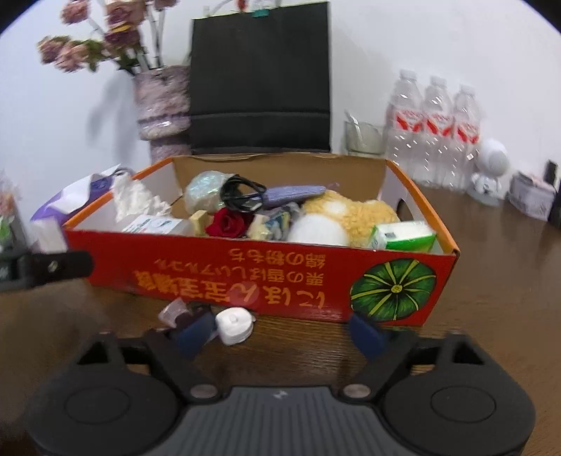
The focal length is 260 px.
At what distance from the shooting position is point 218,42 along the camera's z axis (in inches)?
13.10

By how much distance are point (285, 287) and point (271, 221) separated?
0.170 feet

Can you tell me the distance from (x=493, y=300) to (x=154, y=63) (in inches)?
25.90

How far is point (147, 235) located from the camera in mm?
165

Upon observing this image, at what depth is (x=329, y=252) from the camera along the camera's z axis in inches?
5.91

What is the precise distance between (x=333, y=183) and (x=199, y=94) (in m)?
0.29

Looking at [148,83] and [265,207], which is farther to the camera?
[148,83]

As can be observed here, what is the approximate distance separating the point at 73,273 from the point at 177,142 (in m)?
0.42

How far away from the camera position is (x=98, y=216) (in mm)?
231

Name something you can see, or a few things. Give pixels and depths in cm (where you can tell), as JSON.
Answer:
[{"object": "white round case", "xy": [234, 324], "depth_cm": 17.8}, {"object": "purple pouch", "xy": [291, 195], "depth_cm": 23.3}, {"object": "plush toy", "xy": [344, 214], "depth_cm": 22.2}, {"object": "glass", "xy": [363, 137]}]

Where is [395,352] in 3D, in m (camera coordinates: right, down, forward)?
(0.037, 0.032, 0.074)

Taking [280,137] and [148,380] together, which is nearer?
[148,380]

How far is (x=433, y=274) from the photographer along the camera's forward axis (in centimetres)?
14.8

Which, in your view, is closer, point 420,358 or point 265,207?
point 420,358

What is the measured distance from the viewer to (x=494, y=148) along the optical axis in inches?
13.77

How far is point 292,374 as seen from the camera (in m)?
0.15

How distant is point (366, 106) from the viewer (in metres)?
0.44

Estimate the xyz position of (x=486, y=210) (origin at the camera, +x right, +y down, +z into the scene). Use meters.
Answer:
(0.384, -0.080, 0.374)
